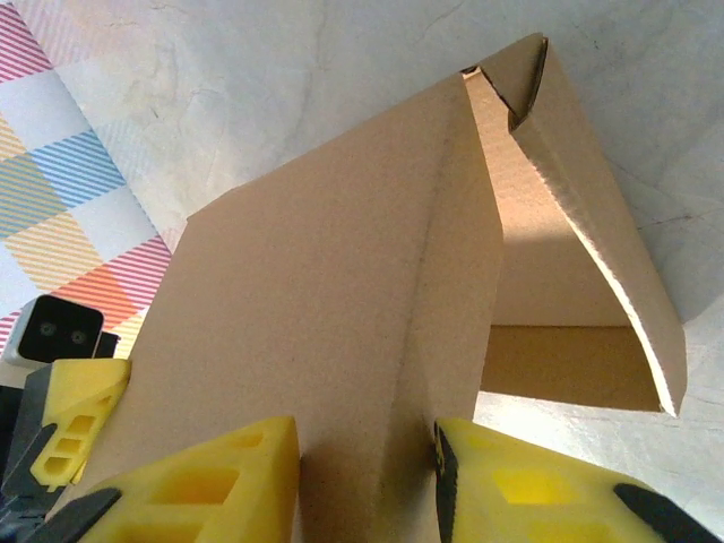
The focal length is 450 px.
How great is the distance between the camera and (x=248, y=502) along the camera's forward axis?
61mm

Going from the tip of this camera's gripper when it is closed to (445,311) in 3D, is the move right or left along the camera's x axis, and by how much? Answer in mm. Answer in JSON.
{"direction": "right", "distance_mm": 20}

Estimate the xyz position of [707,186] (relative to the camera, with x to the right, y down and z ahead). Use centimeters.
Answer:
(12.2, -3.0, 15.3)

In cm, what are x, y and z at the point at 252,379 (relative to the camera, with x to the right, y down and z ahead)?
(-3.0, 3.1, 13.0)

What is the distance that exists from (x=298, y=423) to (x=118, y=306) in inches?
25.63

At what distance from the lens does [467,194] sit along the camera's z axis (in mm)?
124

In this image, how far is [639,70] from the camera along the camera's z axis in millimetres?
148

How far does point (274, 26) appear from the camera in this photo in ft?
0.832

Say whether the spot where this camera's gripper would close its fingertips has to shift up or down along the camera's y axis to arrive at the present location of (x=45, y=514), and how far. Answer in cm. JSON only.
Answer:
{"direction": "down", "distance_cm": 8.0}

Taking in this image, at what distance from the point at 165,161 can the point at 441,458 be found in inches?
18.69

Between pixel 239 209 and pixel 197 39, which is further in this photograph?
pixel 197 39

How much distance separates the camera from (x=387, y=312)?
0.101 metres

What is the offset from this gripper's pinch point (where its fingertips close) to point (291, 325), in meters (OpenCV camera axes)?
(-0.020, -0.020, 0.034)

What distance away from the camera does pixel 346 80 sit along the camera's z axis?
239 millimetres

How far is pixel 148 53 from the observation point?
37.1 cm

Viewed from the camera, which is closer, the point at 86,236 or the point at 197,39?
the point at 197,39

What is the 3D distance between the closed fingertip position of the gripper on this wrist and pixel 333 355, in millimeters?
22

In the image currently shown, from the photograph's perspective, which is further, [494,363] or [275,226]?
[494,363]

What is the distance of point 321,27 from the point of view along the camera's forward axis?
23.1 centimetres

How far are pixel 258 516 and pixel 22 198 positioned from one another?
0.694 m

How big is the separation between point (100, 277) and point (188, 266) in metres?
0.521

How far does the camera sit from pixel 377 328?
0.101m

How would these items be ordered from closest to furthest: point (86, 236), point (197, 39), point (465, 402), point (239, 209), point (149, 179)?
point (465, 402)
point (239, 209)
point (197, 39)
point (149, 179)
point (86, 236)

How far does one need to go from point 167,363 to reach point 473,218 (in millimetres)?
134

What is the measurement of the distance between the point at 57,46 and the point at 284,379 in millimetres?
590

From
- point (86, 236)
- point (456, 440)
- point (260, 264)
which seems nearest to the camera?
point (456, 440)

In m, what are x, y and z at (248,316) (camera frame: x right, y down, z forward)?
(-0.036, 0.014, 0.148)
